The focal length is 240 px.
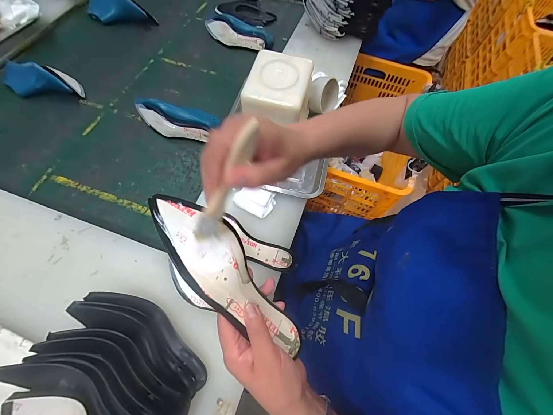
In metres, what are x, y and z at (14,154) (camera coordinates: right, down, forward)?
(-0.734, -0.149, 0.679)

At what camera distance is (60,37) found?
920mm

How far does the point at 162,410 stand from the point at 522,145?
0.544 m

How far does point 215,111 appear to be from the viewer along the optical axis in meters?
0.850

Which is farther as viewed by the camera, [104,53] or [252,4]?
[252,4]

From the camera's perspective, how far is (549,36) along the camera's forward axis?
1004 millimetres

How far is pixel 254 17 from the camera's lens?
1.011 meters

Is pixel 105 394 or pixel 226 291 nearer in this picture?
pixel 226 291

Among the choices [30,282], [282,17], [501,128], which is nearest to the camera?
[501,128]

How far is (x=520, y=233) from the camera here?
19.0cm

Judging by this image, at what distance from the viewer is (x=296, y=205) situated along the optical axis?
0.569 m

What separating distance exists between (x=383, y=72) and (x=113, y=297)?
121.0 centimetres

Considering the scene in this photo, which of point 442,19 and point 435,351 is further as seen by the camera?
point 442,19

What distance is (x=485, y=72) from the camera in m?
1.303

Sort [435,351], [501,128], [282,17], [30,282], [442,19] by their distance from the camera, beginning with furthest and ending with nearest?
1. [282,17]
2. [442,19]
3. [30,282]
4. [501,128]
5. [435,351]

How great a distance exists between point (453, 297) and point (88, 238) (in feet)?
2.132

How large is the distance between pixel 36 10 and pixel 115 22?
0.782ft

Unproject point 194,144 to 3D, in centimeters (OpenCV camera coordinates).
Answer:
(-24.5, -18.7, 72.3)

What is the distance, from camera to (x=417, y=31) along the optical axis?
2.946ft

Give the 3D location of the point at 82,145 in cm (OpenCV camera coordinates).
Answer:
(-55.9, -17.8, 69.8)

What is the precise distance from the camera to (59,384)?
0.361 metres

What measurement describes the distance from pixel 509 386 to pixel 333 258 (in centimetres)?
29.0

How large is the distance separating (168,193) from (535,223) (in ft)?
2.211
